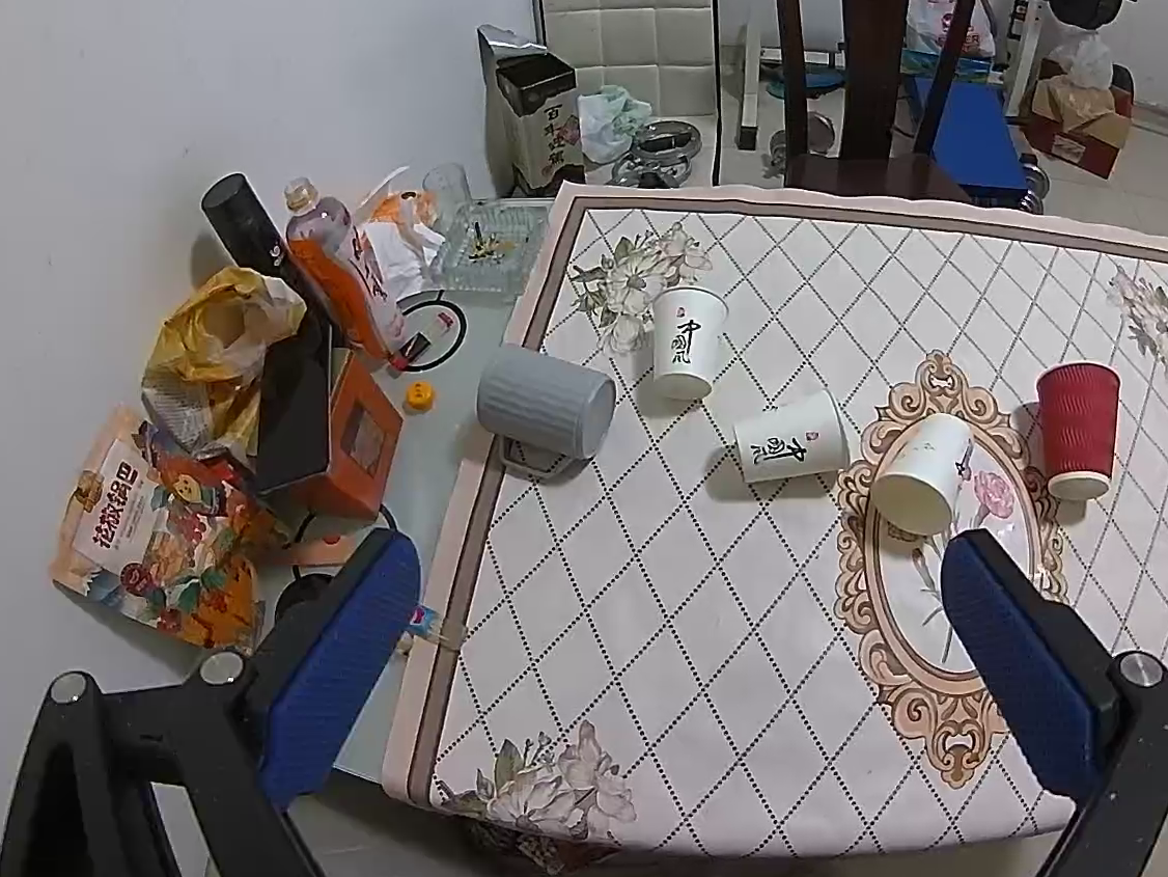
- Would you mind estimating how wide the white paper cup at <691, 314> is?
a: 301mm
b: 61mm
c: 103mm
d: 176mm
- b
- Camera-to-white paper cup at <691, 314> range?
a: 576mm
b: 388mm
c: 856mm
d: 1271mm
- a
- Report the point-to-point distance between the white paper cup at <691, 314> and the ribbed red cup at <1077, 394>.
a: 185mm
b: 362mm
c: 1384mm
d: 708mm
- b
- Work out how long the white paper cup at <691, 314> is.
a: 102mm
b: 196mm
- a
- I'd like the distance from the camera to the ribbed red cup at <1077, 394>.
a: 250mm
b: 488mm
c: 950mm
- b
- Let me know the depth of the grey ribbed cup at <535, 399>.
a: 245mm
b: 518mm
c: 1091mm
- b
